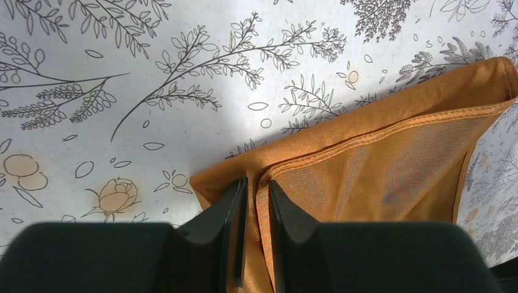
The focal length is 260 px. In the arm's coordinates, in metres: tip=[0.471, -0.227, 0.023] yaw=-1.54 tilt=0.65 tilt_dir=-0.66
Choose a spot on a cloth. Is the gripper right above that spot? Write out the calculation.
Cloth: pixel (371, 167)
Going straight down, the gripper lands at: (256, 182)
Error right in the picture ≈ 0.090 m
Error up in the picture ≈ -0.009 m (measured parallel to the ground, though from here the point appears above the landing spot)
Picture right, in the arm's axes = (cos(yaw), sin(yaw)) = (cos(-1.54), sin(-1.54)) = (0.031, -1.000)
Picture up, in the arm's axes = (-sin(yaw), cos(yaw)) = (1.000, 0.031)
Move = error right × picture right + error up × picture up = 0.090 × (0.031, -1.000) + (-0.009) × (1.000, 0.031) = (-0.006, -0.090) m
Goal = tip + move = (0.471, -0.227) + (-0.006, -0.090) = (0.465, -0.317) m
Length of the move = √((-0.006)² + (-0.090)²) = 0.090 m
Lined up (within 0.02 m)? 0.090 ≥ 0.02, so no
